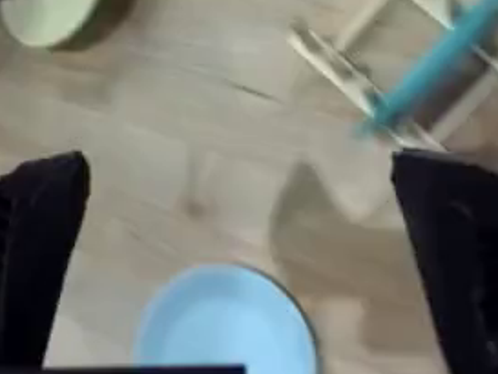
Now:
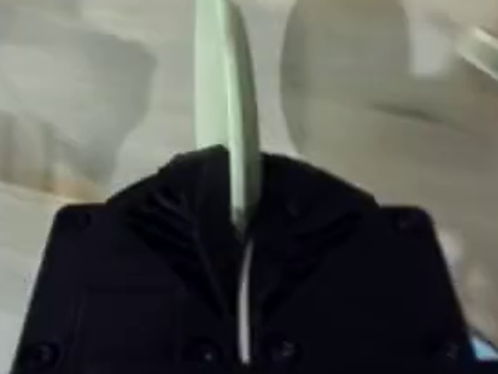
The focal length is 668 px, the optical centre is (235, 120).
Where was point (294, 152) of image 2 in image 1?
[157, 111]
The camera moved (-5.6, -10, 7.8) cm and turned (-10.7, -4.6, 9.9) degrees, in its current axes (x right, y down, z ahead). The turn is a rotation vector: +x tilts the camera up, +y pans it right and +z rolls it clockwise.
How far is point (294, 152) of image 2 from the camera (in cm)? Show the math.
Same point in image 1: (157, 111)
Lens distortion: small
With the camera's turn undone = (157, 111) rotated by (10.7, 4.6, -9.9) degrees = (199, -5)
Parallax in y = -5 - 152 = -157 px
Pixels from centre = -5 - 120 = -125 px
Depth = (focal length · move down - pixels from centre · move ahead) / parallax = (668 · (-10) - (-125) · 7.8) / (-157) = (-6680 - (-975)) / (-157) = -5705 / (-157) = 36.3 cm
